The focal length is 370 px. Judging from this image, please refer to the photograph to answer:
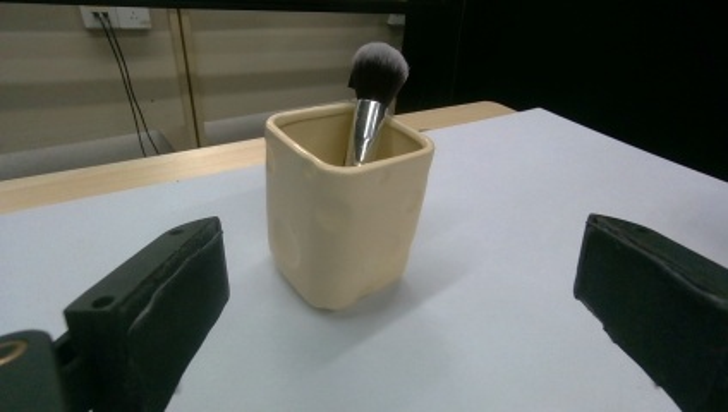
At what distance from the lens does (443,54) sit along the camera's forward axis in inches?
57.55

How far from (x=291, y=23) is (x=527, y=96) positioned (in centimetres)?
92.4

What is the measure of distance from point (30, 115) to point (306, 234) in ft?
4.30

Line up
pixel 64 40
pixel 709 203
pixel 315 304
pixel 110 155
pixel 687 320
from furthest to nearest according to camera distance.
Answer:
1. pixel 110 155
2. pixel 64 40
3. pixel 709 203
4. pixel 315 304
5. pixel 687 320

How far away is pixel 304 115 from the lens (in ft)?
0.77

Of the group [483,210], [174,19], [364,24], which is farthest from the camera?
[364,24]

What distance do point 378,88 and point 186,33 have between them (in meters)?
1.27

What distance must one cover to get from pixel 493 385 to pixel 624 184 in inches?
14.15

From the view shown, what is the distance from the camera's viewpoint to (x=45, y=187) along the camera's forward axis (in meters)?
0.35

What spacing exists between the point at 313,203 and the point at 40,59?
4.190 feet

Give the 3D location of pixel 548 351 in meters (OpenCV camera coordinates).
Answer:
(0.119, 0.094, 0.239)

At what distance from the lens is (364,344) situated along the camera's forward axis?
0.23 metres

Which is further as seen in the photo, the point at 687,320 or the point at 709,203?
the point at 709,203

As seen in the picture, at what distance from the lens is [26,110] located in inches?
42.02

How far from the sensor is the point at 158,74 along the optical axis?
1236 millimetres

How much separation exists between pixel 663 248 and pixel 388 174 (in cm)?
13.3

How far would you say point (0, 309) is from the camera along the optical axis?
218mm

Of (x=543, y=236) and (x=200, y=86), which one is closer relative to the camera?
(x=543, y=236)

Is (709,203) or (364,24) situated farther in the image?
(364,24)

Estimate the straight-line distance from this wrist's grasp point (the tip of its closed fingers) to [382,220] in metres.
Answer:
0.10

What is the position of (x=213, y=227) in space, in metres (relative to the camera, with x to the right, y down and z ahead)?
(-0.035, 0.005, 0.087)

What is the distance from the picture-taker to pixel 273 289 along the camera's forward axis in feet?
0.83

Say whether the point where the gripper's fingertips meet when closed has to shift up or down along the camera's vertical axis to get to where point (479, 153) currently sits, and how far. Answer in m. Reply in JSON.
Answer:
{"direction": "up", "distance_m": 0.074}

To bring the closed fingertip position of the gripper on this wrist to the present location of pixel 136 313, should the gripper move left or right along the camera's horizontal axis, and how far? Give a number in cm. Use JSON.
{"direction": "left", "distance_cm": 4.6}

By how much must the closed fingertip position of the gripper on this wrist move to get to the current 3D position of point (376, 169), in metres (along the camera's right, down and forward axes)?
(-0.003, -0.026, 0.074)

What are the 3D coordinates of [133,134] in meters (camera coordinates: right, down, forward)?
(-0.801, -0.247, 1.280)

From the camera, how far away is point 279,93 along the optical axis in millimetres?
1569
